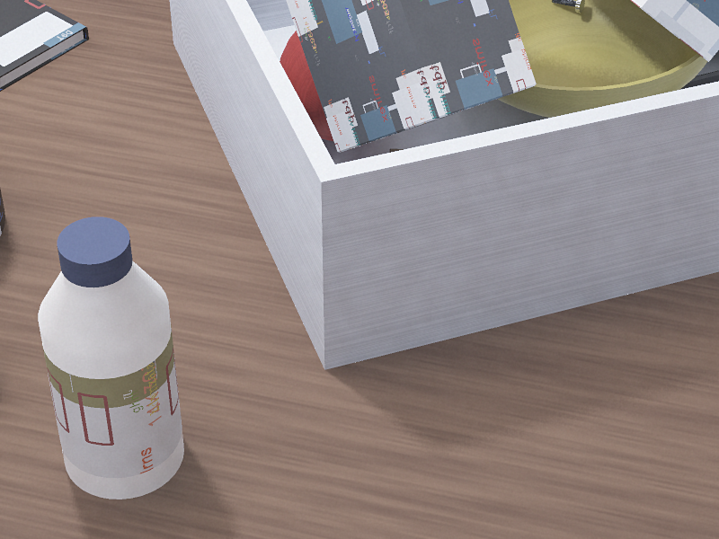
Operator: Need depth of the bottle seen at (110, 365) from the camera.
(A) 69 cm
(B) 99 cm
(C) 48 cm
(D) 33 cm
Robot: (A)
Operator: Figure out the depth difference between point (125, 152) and the closer point (123, 312)
(A) 25 cm
(B) 17 cm
Robot: (A)
Operator: From where this photo was taken, how far away is point (614, 356)?
(A) 81 cm
(B) 123 cm
Robot: (A)
Operator: Camera-to-point (223, 247) range?
(A) 592 cm
(B) 165 cm
(C) 87 cm
(D) 313 cm
Robot: (C)
Operator: Depth to point (271, 172), please.
(A) 29 cm
(B) 82 cm
(C) 137 cm
(D) 49 cm
Robot: (B)
Operator: Work out how far point (123, 312) is from point (633, 160).
(A) 26 cm
(B) 18 cm
(C) 38 cm
(D) 56 cm
Robot: (A)
Operator: Quick one: depth of point (703, 19)?
(A) 288 cm
(B) 158 cm
(C) 87 cm
Robot: (C)
